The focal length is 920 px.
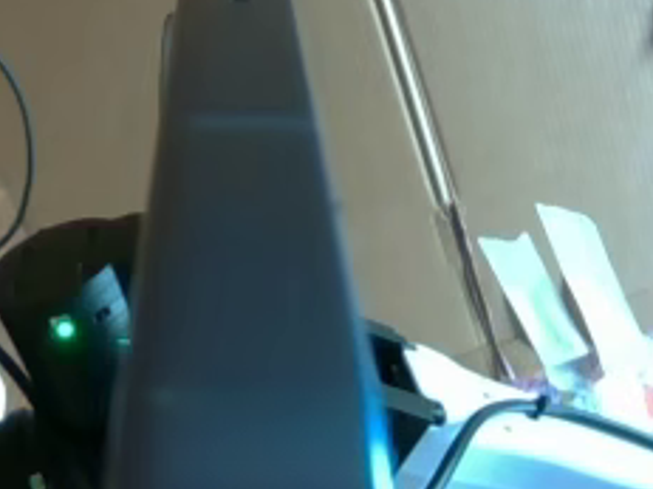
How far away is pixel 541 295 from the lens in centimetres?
105.9

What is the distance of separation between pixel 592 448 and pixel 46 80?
0.72m

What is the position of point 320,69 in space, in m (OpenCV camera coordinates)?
(-0.011, -0.178, 0.977)

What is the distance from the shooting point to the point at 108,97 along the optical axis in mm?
958

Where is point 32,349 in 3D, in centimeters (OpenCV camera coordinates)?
(-10.5, 3.7, 31.6)

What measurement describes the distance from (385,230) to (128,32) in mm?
342

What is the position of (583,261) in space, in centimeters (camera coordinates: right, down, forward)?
(27.2, 2.1, 105.4)

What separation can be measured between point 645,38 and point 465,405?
0.72 metres

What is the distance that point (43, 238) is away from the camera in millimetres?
344

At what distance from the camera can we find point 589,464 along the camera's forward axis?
0.41 metres

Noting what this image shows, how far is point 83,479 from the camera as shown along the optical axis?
0.35 m

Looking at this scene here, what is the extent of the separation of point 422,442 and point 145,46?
0.69 meters

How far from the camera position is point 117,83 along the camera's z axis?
3.133 feet

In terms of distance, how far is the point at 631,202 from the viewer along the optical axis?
104.3 centimetres

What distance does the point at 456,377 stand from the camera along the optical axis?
1.334 feet

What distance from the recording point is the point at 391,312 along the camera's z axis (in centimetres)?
104.4
